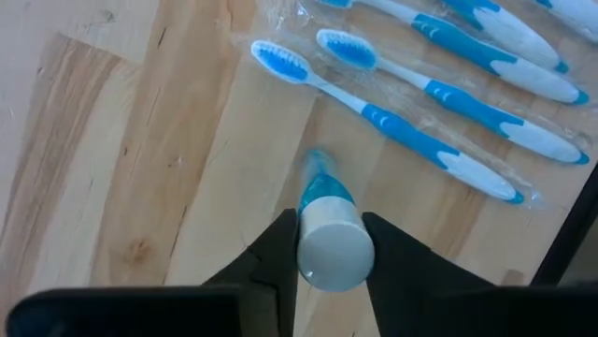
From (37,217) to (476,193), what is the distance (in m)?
0.309

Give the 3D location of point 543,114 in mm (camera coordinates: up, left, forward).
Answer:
(41, -178, 220)

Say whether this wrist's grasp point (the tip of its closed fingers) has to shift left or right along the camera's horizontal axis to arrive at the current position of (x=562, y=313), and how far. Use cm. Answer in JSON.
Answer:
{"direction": "right", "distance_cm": 2.1}

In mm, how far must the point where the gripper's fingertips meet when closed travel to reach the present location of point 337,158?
115

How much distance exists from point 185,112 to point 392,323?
0.172 metres

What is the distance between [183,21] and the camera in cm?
18.2

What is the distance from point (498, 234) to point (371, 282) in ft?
0.658

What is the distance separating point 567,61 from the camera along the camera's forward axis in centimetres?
21.1

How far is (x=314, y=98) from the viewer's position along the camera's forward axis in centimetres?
20.5

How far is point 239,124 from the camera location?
0.202m

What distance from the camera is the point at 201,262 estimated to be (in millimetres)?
220

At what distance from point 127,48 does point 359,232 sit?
0.179 meters

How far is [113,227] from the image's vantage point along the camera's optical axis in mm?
204

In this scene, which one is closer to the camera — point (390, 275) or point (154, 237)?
point (390, 275)

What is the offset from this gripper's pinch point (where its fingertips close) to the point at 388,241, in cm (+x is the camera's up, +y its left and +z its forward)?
(0.0, -1.3, -2.9)

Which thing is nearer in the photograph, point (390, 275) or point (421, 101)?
point (390, 275)

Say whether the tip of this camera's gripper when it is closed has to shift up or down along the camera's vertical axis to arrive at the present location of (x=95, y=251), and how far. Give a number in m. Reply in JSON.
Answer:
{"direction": "down", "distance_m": 0.037}

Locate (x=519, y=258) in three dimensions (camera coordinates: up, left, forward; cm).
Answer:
(-7.1, -17.4, 23.8)

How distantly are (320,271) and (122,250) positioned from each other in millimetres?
179

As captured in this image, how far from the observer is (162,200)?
20.5cm

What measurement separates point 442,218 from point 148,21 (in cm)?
24.6

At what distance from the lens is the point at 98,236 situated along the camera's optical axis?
203 millimetres

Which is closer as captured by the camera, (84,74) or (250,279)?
(250,279)

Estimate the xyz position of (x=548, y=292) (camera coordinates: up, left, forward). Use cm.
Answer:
(-1.4, -2.9, 3.5)

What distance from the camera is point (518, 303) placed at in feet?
0.120
